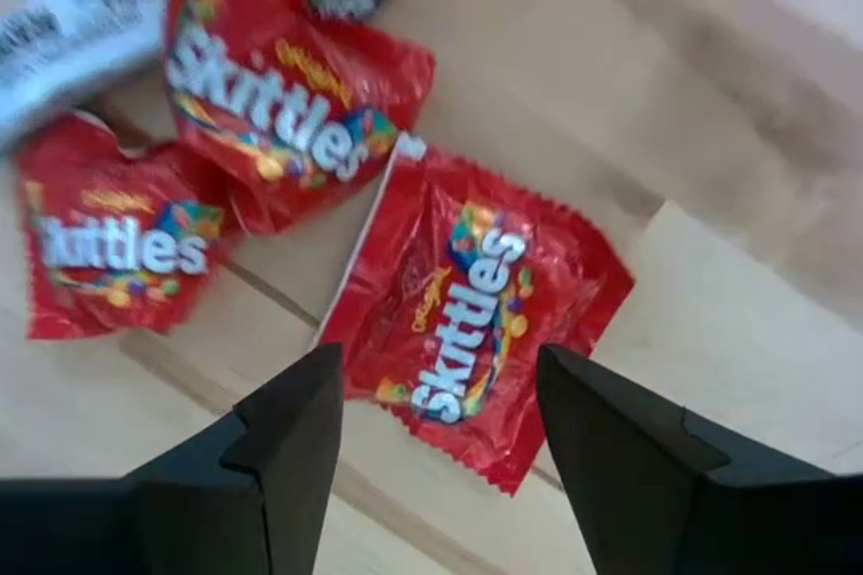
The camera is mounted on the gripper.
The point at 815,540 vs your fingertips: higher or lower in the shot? lower
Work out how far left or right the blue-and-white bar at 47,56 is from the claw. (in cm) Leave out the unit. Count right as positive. -10.5
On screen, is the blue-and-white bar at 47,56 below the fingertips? no
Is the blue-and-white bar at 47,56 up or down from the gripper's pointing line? up
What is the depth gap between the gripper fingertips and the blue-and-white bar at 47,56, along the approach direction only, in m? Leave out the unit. 0.052
